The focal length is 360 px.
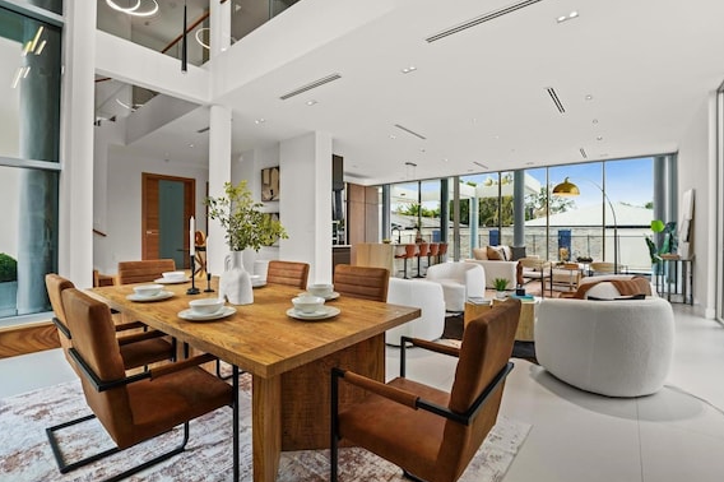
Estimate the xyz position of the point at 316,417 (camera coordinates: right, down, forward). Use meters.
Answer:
(-0.24, 0.94, 1.91)

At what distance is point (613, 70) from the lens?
4.02 meters

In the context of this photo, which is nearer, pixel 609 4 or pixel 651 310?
pixel 651 310

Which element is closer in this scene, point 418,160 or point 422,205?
point 418,160

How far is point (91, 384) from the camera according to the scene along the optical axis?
1.34m

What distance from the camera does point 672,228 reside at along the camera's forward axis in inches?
260

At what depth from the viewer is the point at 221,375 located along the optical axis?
2822 millimetres

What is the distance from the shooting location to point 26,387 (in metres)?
2.66

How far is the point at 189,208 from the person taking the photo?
8620 millimetres

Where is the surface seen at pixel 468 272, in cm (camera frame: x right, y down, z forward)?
(155, 46, 530)

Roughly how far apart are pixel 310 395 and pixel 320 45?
3155 mm

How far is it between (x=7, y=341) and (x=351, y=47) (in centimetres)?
415

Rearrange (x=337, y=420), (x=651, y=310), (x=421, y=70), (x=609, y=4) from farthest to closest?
(x=421, y=70)
(x=609, y=4)
(x=651, y=310)
(x=337, y=420)

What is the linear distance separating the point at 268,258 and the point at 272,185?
1.49 metres

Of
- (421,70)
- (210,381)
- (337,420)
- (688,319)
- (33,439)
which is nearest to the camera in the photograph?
(337,420)

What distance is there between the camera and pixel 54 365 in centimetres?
309

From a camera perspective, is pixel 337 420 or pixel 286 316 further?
pixel 286 316

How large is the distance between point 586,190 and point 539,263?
9.25 feet

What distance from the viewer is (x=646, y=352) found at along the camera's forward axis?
2.42 m

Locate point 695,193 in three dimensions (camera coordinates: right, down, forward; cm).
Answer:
(494, -70, 547)

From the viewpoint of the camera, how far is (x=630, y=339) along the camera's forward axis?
242cm

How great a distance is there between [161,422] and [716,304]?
636 centimetres

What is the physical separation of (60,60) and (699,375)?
6.52 m
